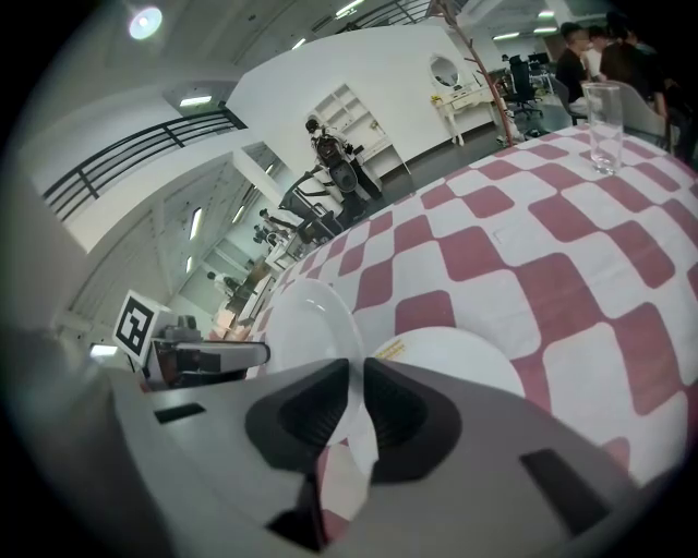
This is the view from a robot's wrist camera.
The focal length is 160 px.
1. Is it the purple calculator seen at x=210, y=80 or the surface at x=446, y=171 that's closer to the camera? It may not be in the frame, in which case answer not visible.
not visible
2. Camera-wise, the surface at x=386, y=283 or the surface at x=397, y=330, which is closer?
the surface at x=397, y=330
